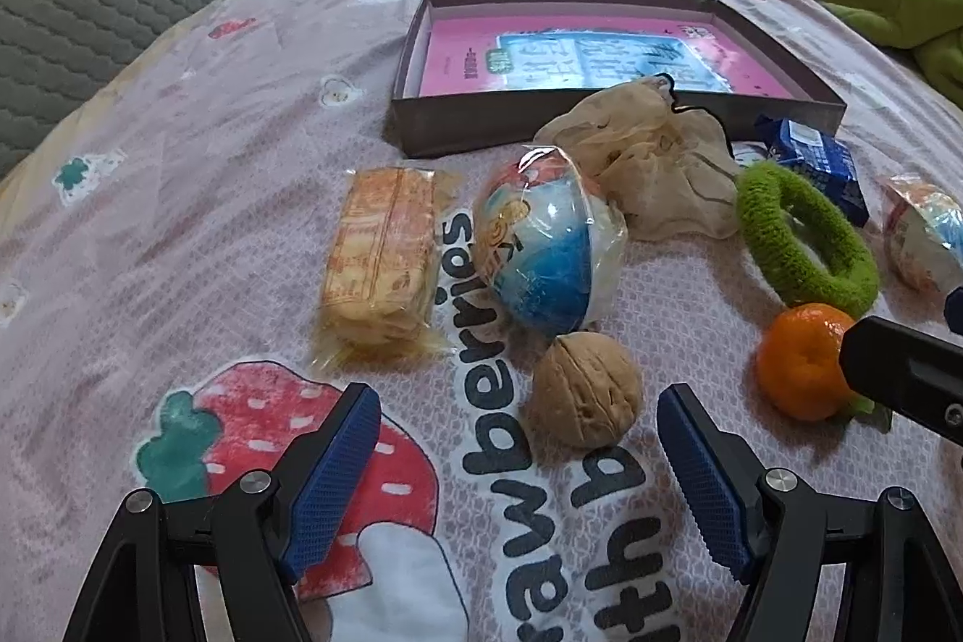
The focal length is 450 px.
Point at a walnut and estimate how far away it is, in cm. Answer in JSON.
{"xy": [586, 391], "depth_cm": 11.5}
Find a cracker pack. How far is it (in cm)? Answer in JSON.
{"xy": [380, 257], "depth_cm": 15.1}
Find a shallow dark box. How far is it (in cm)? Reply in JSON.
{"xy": [429, 129], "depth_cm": 22.7}
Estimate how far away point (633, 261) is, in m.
0.174
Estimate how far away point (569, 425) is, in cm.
11.8
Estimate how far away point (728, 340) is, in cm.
14.5
